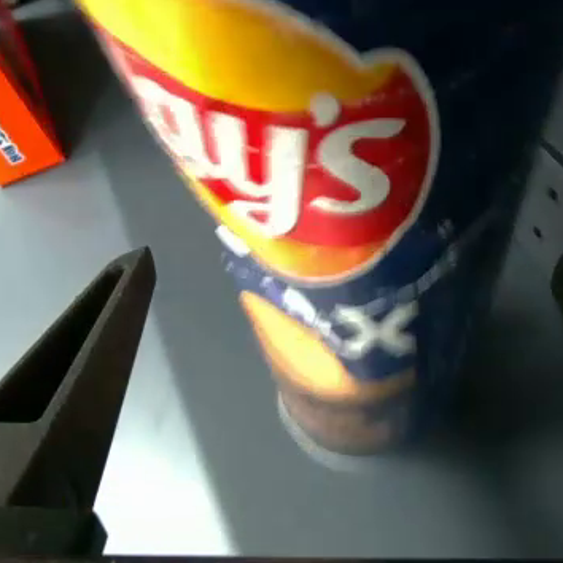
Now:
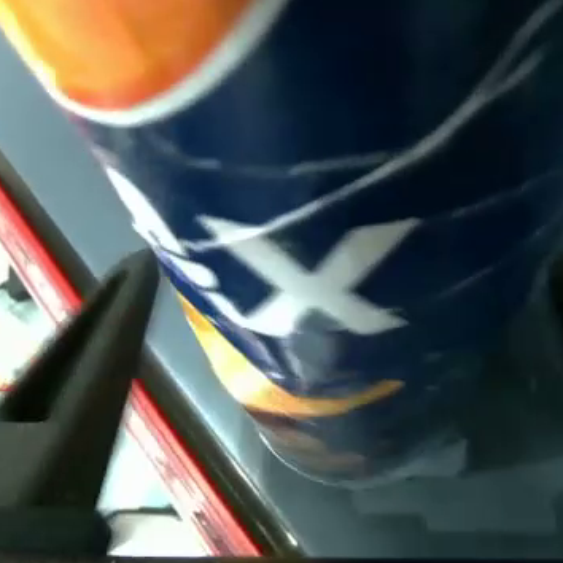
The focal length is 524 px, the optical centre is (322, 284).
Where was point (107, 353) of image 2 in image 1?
on the gripper
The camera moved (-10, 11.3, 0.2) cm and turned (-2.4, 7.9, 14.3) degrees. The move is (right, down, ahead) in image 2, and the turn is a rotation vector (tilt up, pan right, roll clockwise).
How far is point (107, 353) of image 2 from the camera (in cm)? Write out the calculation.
In image 1: it moves with the camera, so can't triangulate
Depth by eye ≈ 9.0 cm
